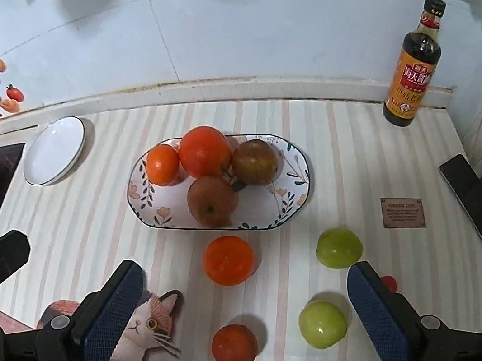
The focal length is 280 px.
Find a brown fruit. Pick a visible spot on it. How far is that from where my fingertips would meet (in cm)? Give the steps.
Where the fingertips would meet: at (247, 264), depth ~ 12.9 cm
Brown fruit: at (212, 199), depth ~ 34.2 cm
Forward = object depth - fingertip depth = 34.2 - 12.9 = 21.3 cm
Right of the fingertips ~ -4.1 cm
Down from the fingertips ~ -2.2 cm
Total distance = sqrt(forward**2 + right**2 + down**2) = sqrt(21.3**2 + (-4.1)**2 + (-2.2)**2) = 21.8 cm
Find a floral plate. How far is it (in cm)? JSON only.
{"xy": [264, 207], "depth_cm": 39.6}
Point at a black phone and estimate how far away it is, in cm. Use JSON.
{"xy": [458, 173], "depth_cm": 38.2}
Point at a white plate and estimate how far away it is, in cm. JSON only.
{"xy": [54, 152], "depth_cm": 50.6}
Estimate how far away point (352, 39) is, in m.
0.38
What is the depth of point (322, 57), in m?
0.43
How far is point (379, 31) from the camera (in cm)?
35.8
